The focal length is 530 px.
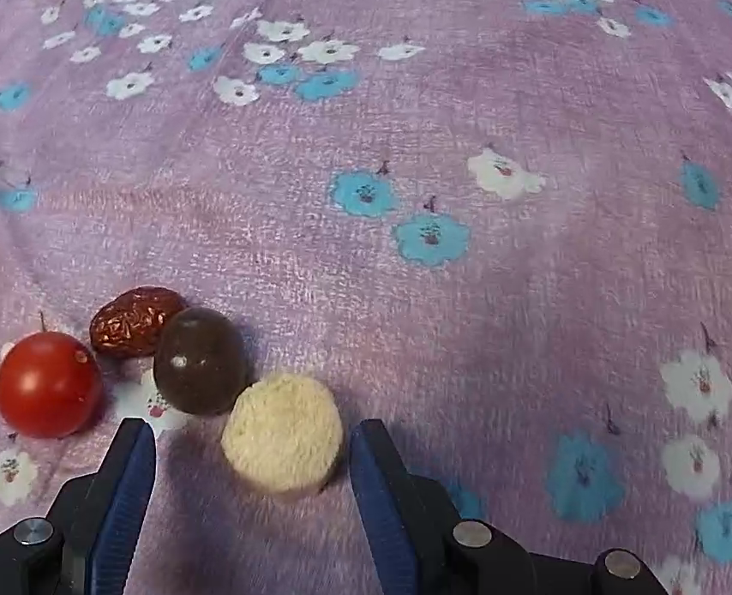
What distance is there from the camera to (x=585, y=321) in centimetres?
14.5

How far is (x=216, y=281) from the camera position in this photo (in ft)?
0.510

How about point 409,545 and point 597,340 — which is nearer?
point 409,545

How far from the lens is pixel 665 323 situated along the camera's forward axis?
145 millimetres

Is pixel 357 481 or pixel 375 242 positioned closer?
pixel 357 481

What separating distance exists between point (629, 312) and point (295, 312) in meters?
0.101

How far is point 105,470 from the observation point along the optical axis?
8.8 centimetres

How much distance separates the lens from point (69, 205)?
0.178 m

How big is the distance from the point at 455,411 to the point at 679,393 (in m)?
0.069

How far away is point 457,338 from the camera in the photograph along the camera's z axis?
0.143 m

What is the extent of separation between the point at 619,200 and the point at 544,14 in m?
0.137

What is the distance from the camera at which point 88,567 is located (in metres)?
0.064

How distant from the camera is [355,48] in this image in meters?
0.226

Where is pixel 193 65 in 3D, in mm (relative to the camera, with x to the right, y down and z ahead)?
(-79, -113, 228)

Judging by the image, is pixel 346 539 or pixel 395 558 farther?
pixel 346 539

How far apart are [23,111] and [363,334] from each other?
22.3 cm

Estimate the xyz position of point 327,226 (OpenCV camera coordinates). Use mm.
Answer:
(-12, -22, 166)

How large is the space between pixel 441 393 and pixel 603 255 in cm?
7.2

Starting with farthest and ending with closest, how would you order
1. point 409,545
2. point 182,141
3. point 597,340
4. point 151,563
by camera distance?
point 182,141 > point 597,340 > point 151,563 > point 409,545

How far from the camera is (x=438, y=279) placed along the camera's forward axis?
15.4cm

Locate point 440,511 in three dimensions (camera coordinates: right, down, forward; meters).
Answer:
(0.015, 0.038, 0.089)

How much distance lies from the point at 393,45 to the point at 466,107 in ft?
0.182

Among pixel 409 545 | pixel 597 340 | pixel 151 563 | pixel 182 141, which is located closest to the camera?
pixel 409 545
